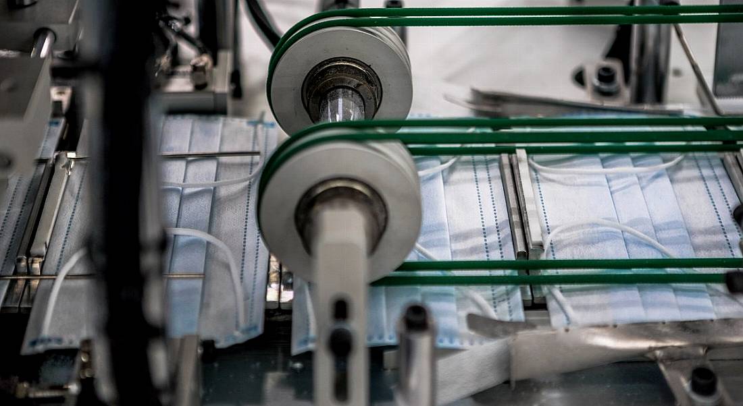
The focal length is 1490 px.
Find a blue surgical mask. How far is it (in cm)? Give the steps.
Pixel: (181, 251)
Endpoints: (25, 352), (275, 147)
Size in the image = √((275 − 25)² + (352 − 147)²) = 323 px
Physical size ≈ 14.4 cm
Depth = focal length × physical size ÷ size in the image = 1490 × 14.4 ÷ 323 = 66.4 cm
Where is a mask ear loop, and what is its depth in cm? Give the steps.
Pixel: (171, 233)
Endpoints: (52, 288), (236, 266)
Size in the image = √((236 − 52)² + (288 − 266)²) = 185 px
Physical size ≈ 7.9 cm
Depth = focal length × physical size ÷ size in the image = 1490 × 7.9 ÷ 185 = 63.6 cm
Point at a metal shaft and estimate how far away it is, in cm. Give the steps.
Pixel: (698, 71)
Endpoints: (675, 23), (719, 115)
Size in the image = √((719 − 675)² + (115 − 23)²) = 102 px
Physical size ≈ 5.1 cm
Depth = focal length × physical size ÷ size in the image = 1490 × 5.1 ÷ 102 = 74.5 cm
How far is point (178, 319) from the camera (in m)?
0.63
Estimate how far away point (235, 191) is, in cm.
69.9
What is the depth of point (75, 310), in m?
0.63
